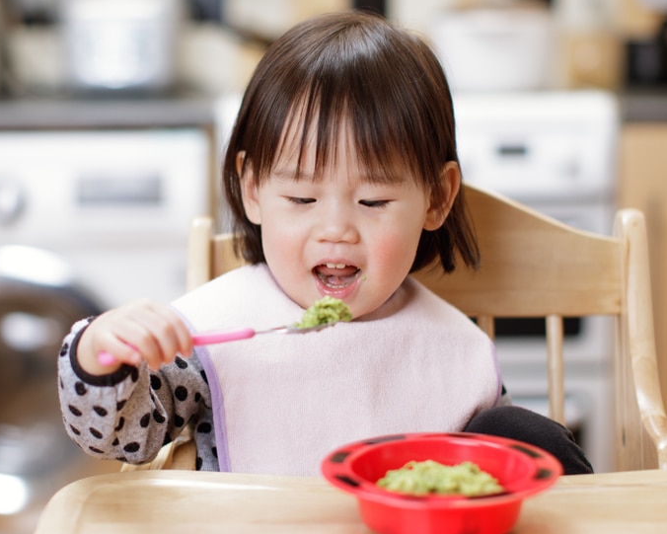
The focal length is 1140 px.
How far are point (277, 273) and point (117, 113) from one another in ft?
3.62

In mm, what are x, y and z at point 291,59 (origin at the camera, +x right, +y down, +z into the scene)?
(-38, -188, 1029)

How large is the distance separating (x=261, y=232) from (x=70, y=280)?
106 centimetres

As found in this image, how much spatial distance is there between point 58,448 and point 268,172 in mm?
1274

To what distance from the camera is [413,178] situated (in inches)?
40.9

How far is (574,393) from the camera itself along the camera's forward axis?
6.90 ft

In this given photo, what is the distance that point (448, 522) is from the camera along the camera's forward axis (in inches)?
28.4

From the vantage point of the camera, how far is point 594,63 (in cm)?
268

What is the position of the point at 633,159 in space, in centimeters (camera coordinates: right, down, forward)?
(55, -20, 208)

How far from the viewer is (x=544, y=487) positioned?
0.73 metres

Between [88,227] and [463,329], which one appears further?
[88,227]

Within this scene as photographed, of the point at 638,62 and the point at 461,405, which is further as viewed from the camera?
the point at 638,62

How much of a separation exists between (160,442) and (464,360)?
1.03 ft

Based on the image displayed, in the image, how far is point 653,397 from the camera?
112 cm

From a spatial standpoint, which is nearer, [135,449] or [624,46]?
[135,449]

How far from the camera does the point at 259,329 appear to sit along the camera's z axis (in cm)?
110

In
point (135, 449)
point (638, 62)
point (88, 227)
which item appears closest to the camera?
point (135, 449)

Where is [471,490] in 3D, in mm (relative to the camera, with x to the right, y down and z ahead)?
(92, 149, 757)

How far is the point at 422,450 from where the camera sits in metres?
0.85

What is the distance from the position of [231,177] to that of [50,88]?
1712 mm

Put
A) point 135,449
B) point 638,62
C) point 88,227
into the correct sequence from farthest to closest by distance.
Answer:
point 638,62 → point 88,227 → point 135,449

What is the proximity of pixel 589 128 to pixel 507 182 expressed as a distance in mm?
179

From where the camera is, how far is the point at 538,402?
2086 millimetres
